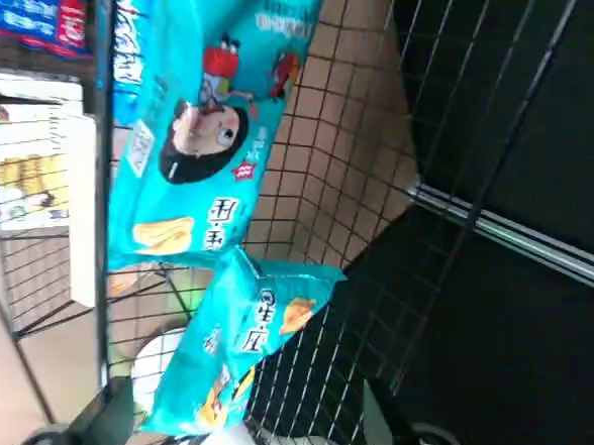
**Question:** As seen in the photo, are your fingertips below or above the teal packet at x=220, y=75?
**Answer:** below

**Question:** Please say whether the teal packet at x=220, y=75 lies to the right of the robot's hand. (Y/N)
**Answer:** N

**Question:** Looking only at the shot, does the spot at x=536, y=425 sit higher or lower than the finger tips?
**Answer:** lower

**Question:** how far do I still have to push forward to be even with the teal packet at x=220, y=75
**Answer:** 3.7cm

